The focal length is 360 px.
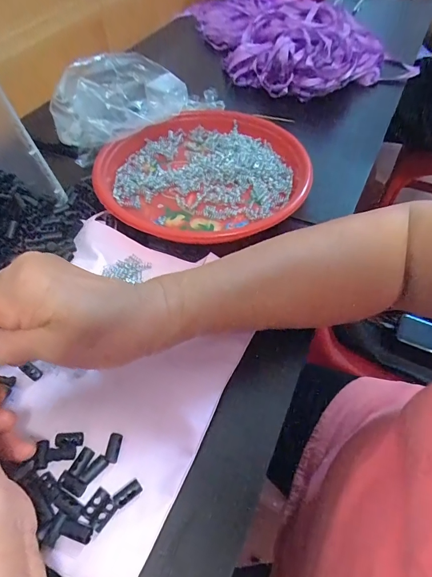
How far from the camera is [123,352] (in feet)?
0.727

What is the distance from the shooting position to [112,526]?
0.233 meters

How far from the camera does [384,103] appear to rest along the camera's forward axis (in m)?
0.615

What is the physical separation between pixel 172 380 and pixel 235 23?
67.4cm

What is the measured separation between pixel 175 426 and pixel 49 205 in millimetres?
268

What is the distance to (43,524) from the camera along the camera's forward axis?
0.753 feet

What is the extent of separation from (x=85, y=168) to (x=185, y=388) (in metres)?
0.326

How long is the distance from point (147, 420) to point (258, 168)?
29.9 cm

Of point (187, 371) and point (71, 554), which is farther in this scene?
point (187, 371)

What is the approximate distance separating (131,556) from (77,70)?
466 mm

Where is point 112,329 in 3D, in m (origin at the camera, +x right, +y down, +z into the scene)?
(-0.061, 0.024, 0.212)

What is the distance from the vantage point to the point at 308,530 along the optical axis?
0.339 m

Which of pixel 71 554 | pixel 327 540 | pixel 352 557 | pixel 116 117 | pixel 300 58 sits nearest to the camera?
pixel 71 554

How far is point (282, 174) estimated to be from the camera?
0.423 meters

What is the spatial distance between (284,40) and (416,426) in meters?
0.527

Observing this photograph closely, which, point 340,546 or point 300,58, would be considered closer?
point 340,546

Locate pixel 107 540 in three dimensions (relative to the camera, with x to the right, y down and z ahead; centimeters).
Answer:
(-6.8, 15.8, 22.8)

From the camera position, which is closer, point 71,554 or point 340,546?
point 71,554

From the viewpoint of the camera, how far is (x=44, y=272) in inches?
7.81

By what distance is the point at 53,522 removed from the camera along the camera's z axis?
0.751ft

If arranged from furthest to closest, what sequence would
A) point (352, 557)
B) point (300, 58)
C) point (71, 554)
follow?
point (300, 58), point (352, 557), point (71, 554)

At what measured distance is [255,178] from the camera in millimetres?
417

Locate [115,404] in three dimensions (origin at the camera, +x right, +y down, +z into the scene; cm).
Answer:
(-7.9, 9.0, 28.3)
